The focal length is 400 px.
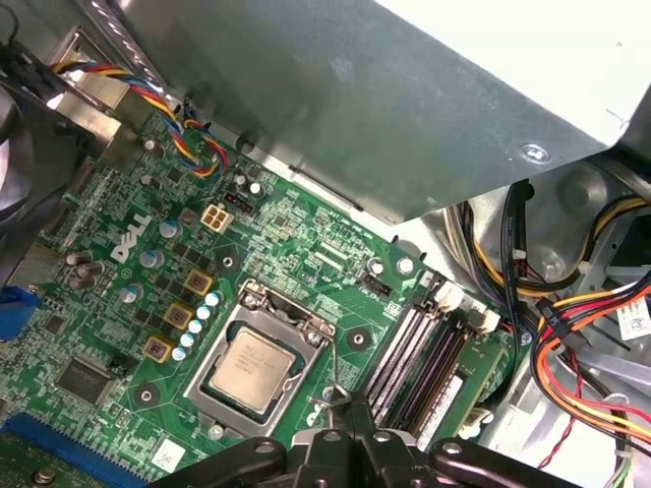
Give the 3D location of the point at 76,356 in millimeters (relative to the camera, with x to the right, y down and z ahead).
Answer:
(-119, 52, 191)

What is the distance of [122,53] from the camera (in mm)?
175

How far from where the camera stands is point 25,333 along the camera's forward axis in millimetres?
190

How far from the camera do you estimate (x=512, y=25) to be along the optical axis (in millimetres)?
63

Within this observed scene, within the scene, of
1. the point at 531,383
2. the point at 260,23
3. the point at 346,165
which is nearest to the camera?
the point at 260,23

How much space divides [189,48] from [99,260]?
0.383 feet

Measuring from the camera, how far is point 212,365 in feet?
0.628

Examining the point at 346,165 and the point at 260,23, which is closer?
the point at 260,23

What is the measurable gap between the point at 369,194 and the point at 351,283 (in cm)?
4.9

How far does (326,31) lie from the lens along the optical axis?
7.7 centimetres

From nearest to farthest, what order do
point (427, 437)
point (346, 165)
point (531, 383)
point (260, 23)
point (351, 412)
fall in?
1. point (260, 23)
2. point (351, 412)
3. point (346, 165)
4. point (427, 437)
5. point (531, 383)

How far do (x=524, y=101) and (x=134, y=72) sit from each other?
0.645ft

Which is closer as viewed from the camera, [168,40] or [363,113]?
[363,113]

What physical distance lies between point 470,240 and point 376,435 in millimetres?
114

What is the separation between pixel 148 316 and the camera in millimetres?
194

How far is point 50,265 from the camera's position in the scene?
0.601 ft

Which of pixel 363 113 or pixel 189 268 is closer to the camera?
pixel 363 113

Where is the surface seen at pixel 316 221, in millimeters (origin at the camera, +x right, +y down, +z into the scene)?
(-5, -14, 203)

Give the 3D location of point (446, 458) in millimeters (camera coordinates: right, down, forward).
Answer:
(29, 51, 98)

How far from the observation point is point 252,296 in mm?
197

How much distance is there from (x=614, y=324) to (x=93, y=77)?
0.286m

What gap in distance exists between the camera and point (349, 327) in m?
0.202

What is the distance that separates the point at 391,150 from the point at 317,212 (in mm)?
90
